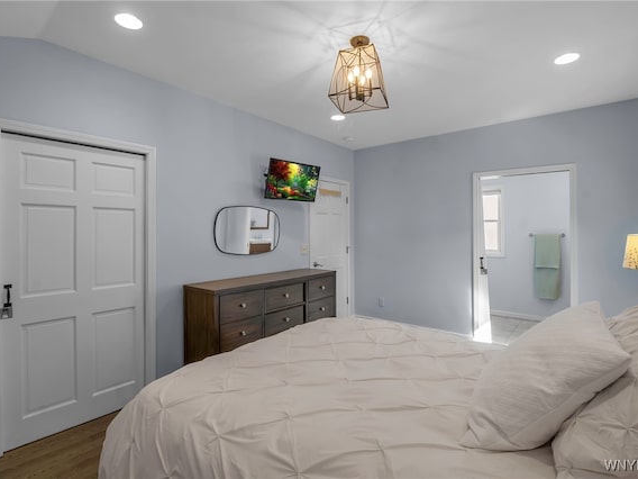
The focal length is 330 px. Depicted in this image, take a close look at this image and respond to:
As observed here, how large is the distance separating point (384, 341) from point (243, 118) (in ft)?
8.52

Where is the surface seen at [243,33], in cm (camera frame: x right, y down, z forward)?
(-48, -130, 208)

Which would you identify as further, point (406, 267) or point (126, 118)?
point (406, 267)

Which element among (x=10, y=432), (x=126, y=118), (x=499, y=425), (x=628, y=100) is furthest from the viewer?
(x=628, y=100)

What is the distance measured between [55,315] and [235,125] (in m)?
2.21

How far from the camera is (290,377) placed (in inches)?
59.4

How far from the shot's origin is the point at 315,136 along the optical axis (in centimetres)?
431

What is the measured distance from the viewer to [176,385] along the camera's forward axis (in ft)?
4.68

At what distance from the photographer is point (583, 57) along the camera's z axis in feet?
7.97

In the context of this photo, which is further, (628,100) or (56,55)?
(628,100)

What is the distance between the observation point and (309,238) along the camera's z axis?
13.9ft

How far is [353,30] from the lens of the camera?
2.06 m

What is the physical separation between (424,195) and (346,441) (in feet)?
12.6

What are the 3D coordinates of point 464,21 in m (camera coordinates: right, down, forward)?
(0.86, -1.29, 2.00)

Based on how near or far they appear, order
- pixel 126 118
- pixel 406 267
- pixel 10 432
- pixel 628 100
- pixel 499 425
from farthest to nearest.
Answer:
pixel 406 267 → pixel 628 100 → pixel 126 118 → pixel 10 432 → pixel 499 425

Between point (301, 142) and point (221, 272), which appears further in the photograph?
point (301, 142)

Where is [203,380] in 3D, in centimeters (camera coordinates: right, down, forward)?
(-51, 62, 146)

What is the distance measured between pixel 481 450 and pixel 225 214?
2.78 meters

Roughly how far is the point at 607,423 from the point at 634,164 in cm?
343

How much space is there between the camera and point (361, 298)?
503cm

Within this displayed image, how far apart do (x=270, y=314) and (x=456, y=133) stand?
316 cm

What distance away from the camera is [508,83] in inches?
112

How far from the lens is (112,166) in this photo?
2496 mm
